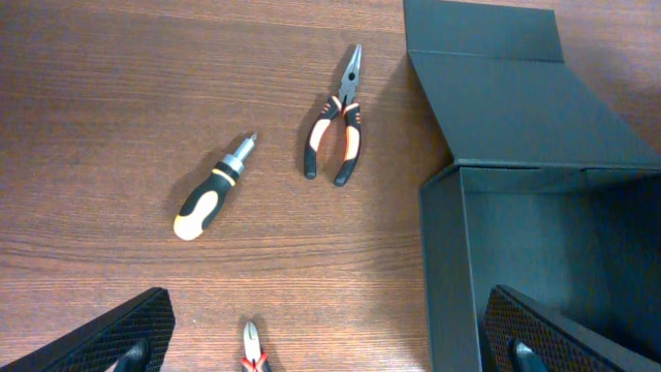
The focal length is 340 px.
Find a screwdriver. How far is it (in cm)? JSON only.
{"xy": [212, 188], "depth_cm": 29.7}
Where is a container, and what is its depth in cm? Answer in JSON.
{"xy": [537, 103], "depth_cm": 34.4}
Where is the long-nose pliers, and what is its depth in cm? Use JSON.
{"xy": [352, 138], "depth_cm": 33.6}
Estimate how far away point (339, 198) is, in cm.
33.8
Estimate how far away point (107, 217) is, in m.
0.308
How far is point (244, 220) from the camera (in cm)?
32.2
